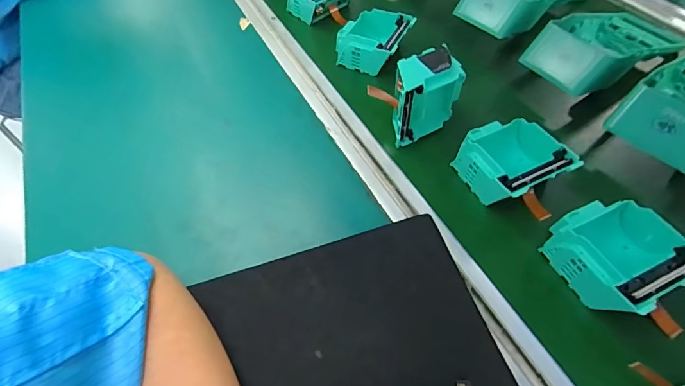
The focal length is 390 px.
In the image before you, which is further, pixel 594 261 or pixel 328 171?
pixel 328 171

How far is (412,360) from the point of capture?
10.63 inches

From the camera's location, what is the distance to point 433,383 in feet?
0.850

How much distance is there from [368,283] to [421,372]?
7.1cm

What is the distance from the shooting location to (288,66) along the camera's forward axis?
46.7 cm

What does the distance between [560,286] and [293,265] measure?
210 millimetres

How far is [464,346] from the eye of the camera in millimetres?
270

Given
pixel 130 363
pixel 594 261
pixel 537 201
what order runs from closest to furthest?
pixel 130 363 → pixel 594 261 → pixel 537 201

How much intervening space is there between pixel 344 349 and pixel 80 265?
176 millimetres

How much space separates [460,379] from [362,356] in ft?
0.212

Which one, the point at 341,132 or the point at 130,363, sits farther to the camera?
the point at 341,132

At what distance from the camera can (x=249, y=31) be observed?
0.515 m

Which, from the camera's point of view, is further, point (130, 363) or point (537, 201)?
point (537, 201)

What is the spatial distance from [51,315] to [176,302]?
0.065 meters

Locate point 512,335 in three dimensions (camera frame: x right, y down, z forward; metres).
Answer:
(0.121, 0.102, 0.285)

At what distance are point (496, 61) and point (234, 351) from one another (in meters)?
0.449

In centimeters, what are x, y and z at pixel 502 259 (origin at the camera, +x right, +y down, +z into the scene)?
(14.0, 5.8, 34.9)

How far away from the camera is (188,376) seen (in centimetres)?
20.9

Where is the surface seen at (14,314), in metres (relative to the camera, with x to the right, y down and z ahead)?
(-0.150, 0.055, 0.170)

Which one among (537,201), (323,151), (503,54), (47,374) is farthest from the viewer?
(503,54)

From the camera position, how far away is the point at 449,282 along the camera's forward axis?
29.8cm

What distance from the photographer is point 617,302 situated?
0.887ft

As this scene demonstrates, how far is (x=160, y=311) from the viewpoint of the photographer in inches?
8.81
